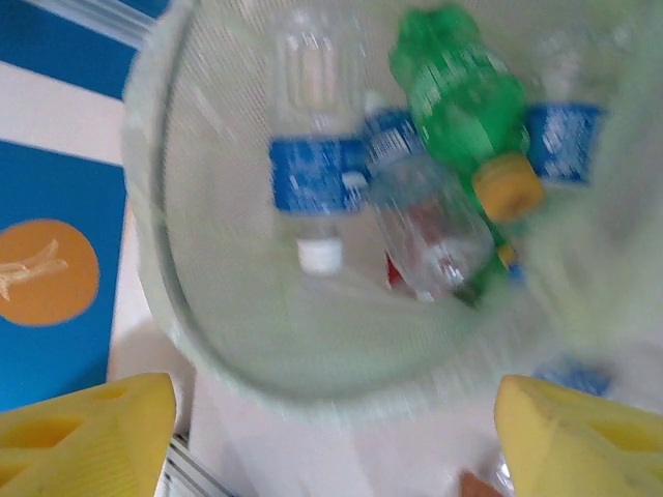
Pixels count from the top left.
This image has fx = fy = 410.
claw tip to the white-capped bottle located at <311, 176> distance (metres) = 0.167
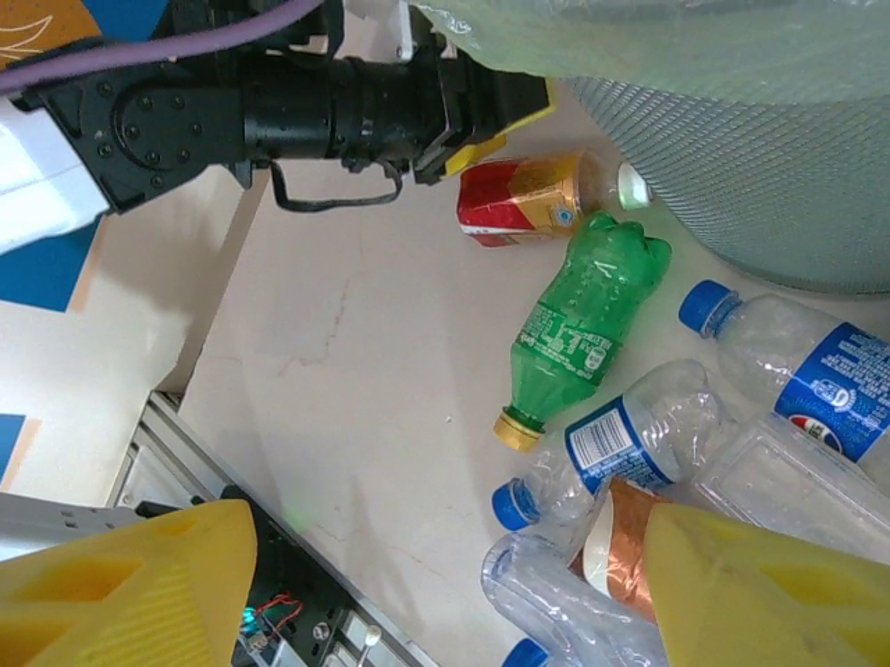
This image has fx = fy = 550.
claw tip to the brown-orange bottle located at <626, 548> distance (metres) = 0.194
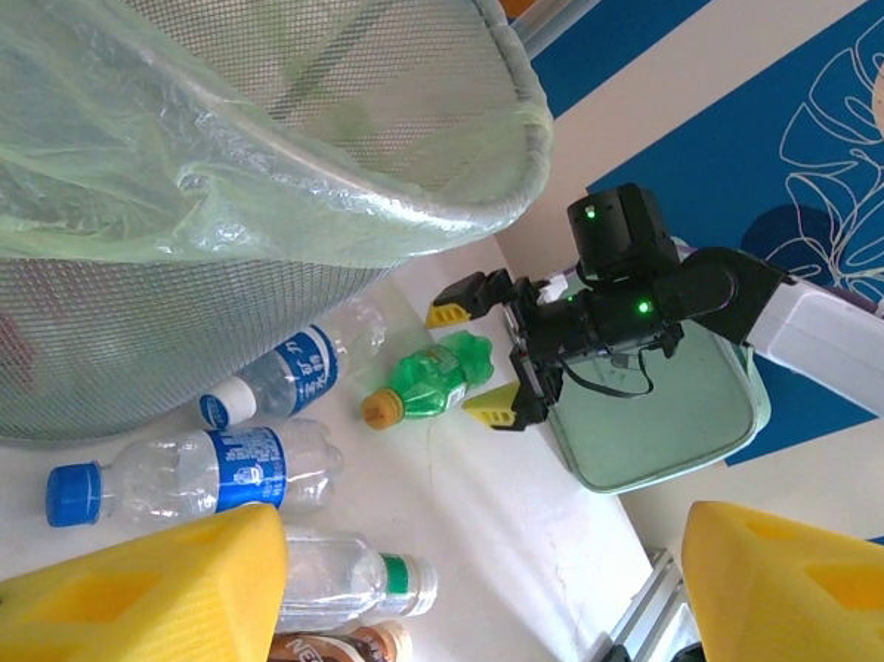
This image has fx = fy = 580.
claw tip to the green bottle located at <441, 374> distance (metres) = 0.408
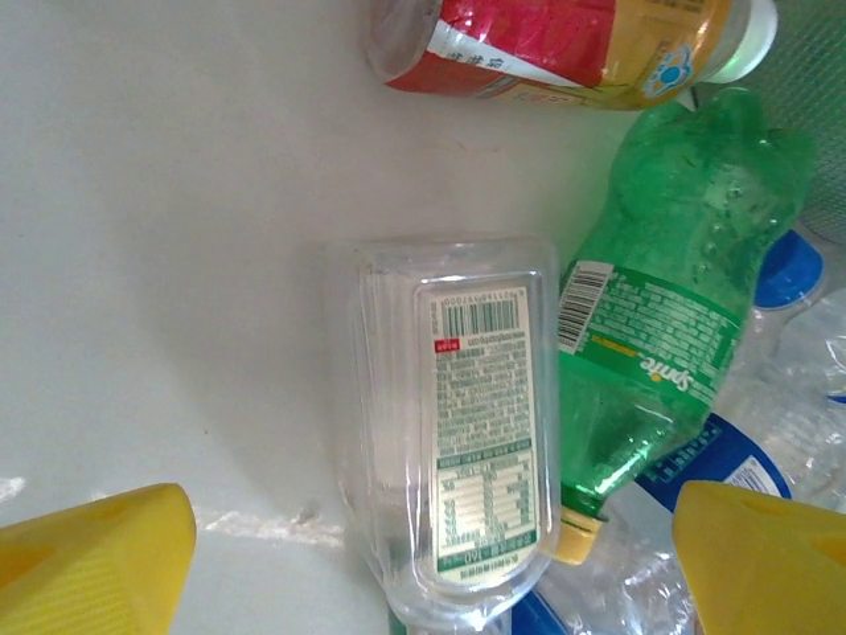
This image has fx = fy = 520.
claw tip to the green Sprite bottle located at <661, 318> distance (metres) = 0.097
